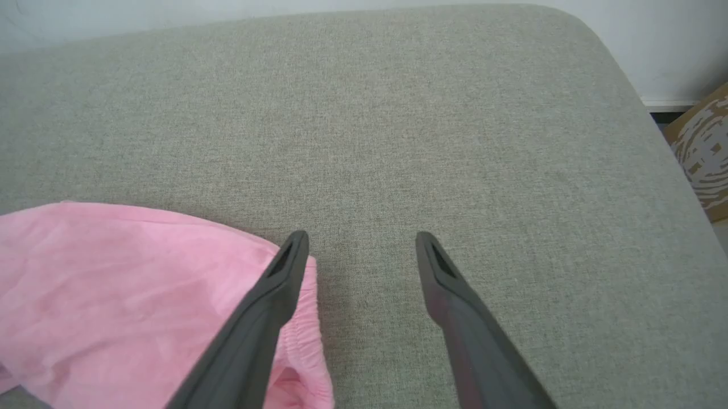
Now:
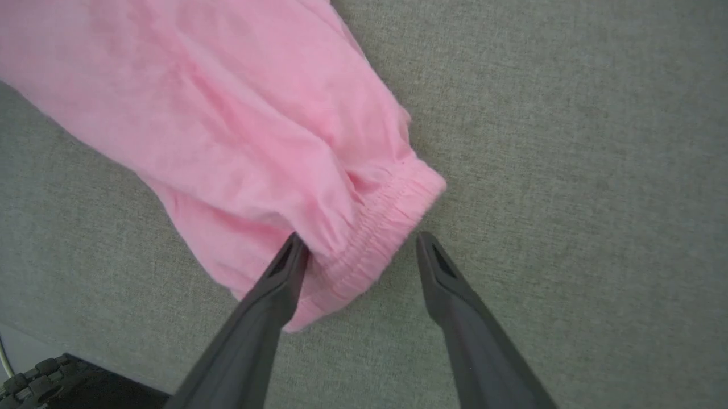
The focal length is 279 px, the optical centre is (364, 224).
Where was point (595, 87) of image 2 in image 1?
[345, 225]
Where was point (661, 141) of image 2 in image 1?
[405, 252]
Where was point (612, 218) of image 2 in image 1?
[377, 329]
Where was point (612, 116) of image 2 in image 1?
[361, 244]
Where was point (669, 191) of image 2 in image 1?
[419, 292]
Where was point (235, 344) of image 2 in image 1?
on the gripper
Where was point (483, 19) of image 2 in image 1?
[252, 194]
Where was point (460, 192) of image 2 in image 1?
hidden
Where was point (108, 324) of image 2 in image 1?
out of view
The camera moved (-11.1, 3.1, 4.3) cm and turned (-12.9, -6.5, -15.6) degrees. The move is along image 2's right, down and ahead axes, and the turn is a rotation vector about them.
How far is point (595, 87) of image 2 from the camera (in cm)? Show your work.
Match in image 1: (345, 225)
Lens distortion: too large to triangulate
Depth by eye ≈ 14.7 cm
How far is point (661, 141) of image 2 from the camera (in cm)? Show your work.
Match in image 1: (405, 252)
Lens distortion: too large to triangulate
Depth by eye ≈ 14.2 cm
